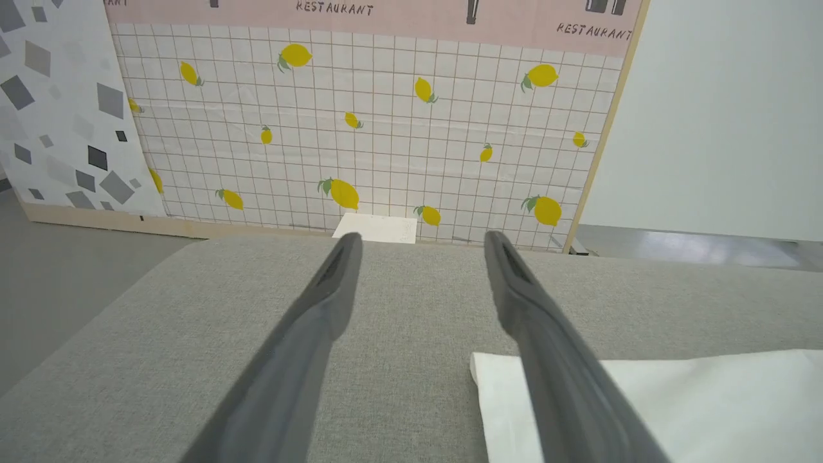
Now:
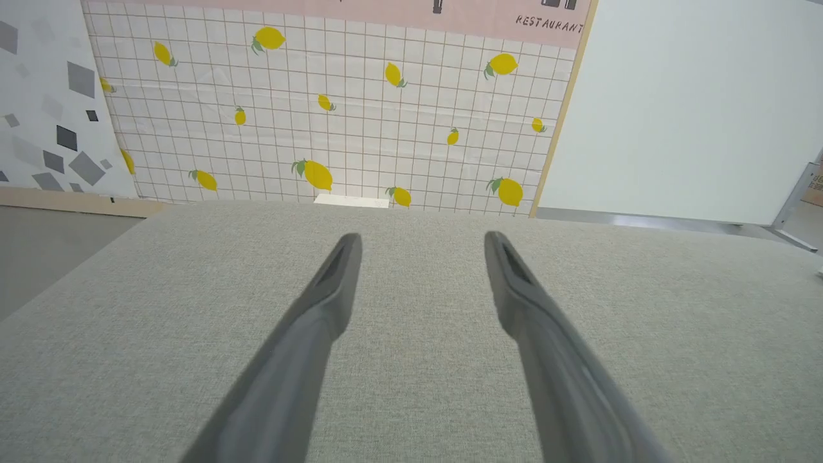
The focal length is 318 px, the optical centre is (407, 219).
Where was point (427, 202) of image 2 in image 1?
[457, 222]
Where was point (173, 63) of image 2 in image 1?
[200, 82]
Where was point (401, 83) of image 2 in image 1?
[431, 99]
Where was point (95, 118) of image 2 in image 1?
[124, 138]
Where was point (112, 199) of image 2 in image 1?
[141, 217]
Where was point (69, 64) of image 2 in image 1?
[99, 85]
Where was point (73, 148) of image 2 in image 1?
[104, 167]
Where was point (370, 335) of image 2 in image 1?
[414, 441]
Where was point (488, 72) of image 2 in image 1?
[526, 84]
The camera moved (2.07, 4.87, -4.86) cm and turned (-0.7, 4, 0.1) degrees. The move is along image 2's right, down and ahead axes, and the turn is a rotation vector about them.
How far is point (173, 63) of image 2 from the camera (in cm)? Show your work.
In image 1: (200, 82)
Lens distortion: small
Corrected for the turn = (200, 82) rotated by (0.7, -4, -0.1) degrees = (165, 71)
Shift in x = 165 - 173 = -8 px, too small to triangulate
Estimated depth ~ 81.6 cm
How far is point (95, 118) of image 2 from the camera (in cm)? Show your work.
In image 1: (124, 138)
Lens distortion: too large to triangulate
Estimated depth ~ 87.3 cm
